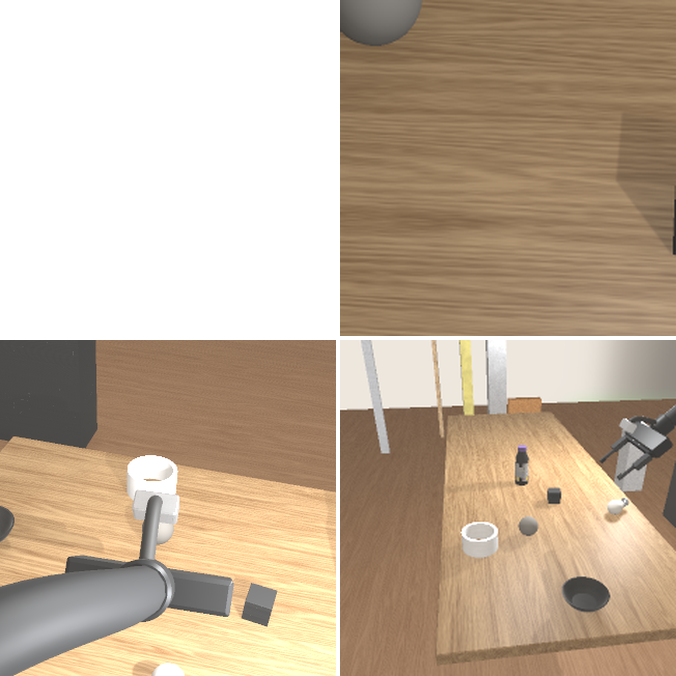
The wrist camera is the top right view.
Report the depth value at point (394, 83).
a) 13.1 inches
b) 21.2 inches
a
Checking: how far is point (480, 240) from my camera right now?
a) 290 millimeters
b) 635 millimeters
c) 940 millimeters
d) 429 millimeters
a
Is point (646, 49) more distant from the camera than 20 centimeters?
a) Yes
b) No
a
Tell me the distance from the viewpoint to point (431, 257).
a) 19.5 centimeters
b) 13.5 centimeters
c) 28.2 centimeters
c
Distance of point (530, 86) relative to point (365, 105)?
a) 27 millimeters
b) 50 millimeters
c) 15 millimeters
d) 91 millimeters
d
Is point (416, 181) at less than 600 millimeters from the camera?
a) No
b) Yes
b
